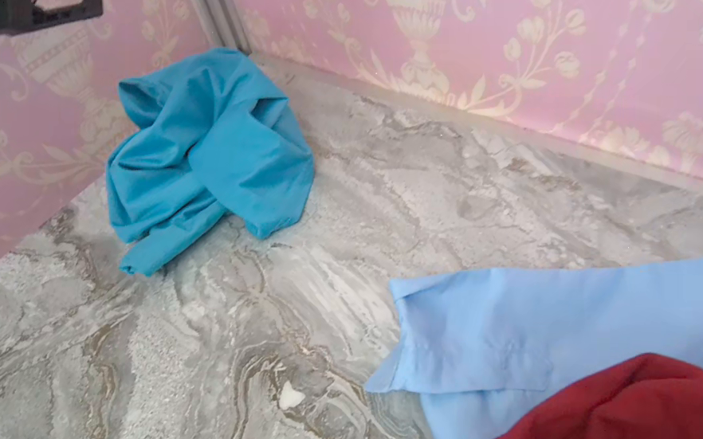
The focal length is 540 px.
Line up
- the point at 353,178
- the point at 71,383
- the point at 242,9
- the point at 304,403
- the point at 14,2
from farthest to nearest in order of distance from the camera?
the point at 242,9 → the point at 353,178 → the point at 71,383 → the point at 304,403 → the point at 14,2

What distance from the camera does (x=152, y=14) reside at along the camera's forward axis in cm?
71.5

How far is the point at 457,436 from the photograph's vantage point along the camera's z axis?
32.4 cm

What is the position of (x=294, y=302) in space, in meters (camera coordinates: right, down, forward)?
(-0.047, 0.067, 0.456)

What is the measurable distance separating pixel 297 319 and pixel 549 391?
204mm

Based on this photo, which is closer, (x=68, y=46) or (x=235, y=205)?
(x=235, y=205)

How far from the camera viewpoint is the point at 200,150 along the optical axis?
1.732 ft

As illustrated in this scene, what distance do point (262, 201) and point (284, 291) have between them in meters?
0.084

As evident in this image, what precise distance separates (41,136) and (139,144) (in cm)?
18.8

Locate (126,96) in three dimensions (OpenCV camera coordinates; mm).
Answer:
(-229, -116, 573)

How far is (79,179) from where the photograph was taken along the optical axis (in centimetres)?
70.5

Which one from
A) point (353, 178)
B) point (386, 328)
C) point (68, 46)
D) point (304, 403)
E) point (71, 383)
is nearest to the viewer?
point (304, 403)

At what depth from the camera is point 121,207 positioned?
0.548 metres

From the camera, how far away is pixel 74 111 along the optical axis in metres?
0.676

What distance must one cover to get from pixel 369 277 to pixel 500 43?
248mm

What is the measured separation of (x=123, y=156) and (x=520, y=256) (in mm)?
395

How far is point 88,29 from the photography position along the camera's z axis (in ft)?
2.170

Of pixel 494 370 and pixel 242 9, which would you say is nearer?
pixel 494 370

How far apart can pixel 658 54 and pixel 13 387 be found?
0.591 meters

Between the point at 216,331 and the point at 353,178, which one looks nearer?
the point at 216,331

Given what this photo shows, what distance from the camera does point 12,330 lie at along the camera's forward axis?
1.679 feet

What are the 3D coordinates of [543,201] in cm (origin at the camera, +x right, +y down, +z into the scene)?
(17.1, -1.4, 46.5)

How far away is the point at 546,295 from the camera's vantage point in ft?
1.248
